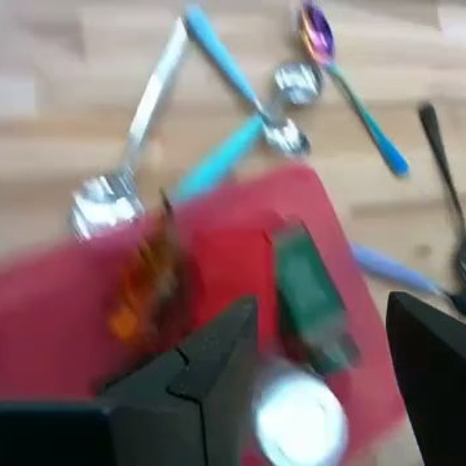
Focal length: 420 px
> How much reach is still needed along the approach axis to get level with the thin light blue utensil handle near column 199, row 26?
It's 28.6 centimeters.
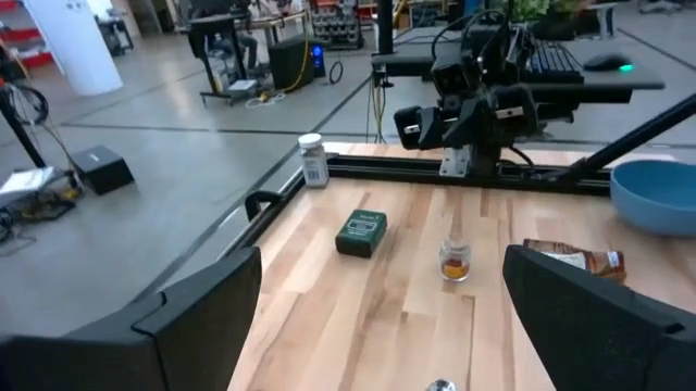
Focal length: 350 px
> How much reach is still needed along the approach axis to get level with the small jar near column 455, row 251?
It's 31.2 centimeters.
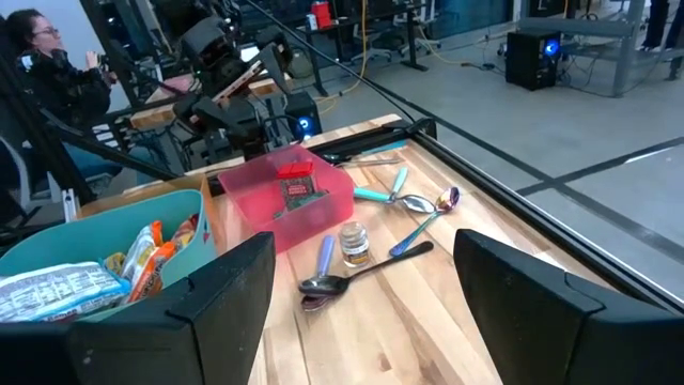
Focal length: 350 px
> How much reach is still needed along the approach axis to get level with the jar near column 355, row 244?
It's 35.0 centimeters.
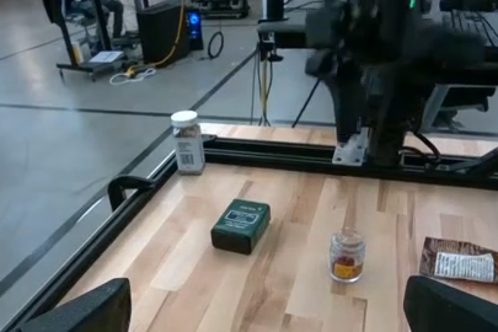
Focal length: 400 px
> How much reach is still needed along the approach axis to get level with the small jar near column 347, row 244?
It's 32.4 centimeters.
